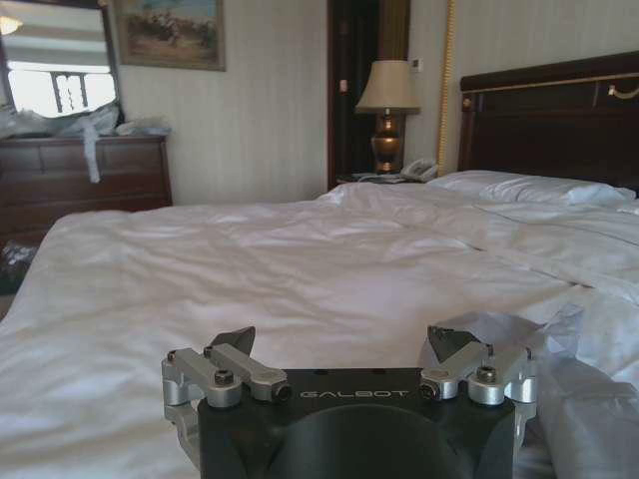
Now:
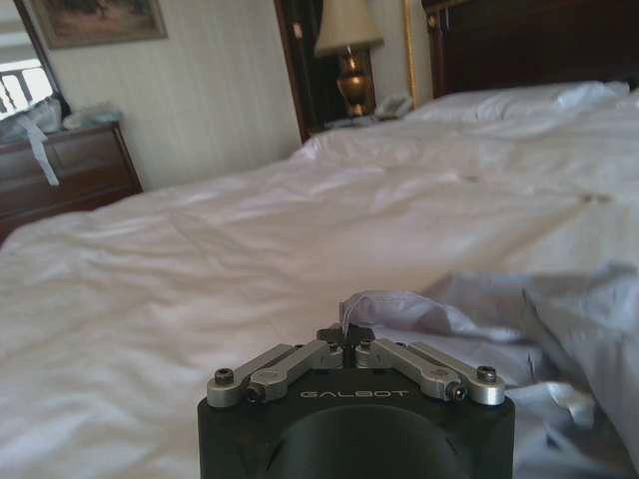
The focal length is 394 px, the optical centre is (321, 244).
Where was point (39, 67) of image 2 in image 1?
[104, 74]
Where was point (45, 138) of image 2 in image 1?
[98, 139]
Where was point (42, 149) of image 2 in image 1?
[93, 148]
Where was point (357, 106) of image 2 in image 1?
[386, 164]
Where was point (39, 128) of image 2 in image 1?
[95, 129]
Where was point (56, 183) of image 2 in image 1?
[96, 180]
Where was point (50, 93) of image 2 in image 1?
[112, 100]
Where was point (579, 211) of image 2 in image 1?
[563, 291]
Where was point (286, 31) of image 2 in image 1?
[332, 85]
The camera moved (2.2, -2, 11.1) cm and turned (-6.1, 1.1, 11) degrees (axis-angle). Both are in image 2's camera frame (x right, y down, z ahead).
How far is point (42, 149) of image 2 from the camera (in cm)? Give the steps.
In image 1: (93, 148)
Lens distortion: small
With the camera's turn undone = (93, 148) rotated by (6.1, -1.1, -11) degrees = (58, 150)
Shift in x = 58 - 42 = 16 px
Pixels from centre = 58 - 321 = -263 px
Depth = (focal length * move right - pixels from centre * move ahead) / shift = (394 * 2.2 - (-263) * 11.1) / 16 = (866.8 - (-2919.3)) / 16 = 3786.1 / 16 = 236.6 cm
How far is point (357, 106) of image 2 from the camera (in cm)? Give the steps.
In image 1: (386, 164)
Lens distortion: small
With the camera's turn undone = (386, 164) rotated by (6.1, -1.1, -11) degrees = (359, 109)
Shift in y = 109 - 106 = 3 px, too small to triangulate
Depth ≈ 255.4 cm
